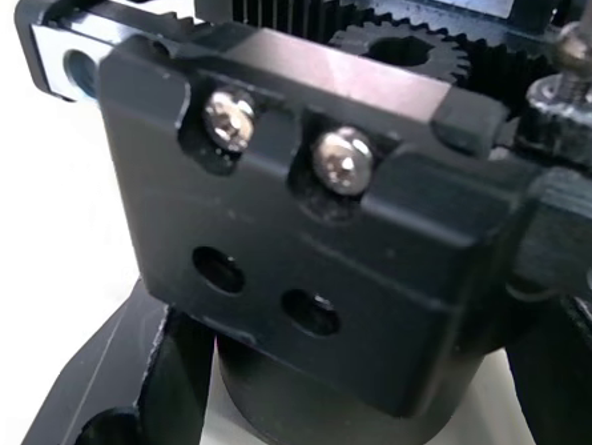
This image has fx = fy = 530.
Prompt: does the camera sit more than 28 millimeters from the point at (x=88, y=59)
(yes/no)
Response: Yes

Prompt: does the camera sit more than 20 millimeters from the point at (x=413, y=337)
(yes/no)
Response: Yes

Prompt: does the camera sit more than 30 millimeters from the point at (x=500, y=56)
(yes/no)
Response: Yes

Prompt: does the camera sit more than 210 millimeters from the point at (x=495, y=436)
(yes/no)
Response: No

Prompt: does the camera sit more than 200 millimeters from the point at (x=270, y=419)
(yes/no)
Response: No

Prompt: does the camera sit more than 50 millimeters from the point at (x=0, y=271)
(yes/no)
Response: Yes

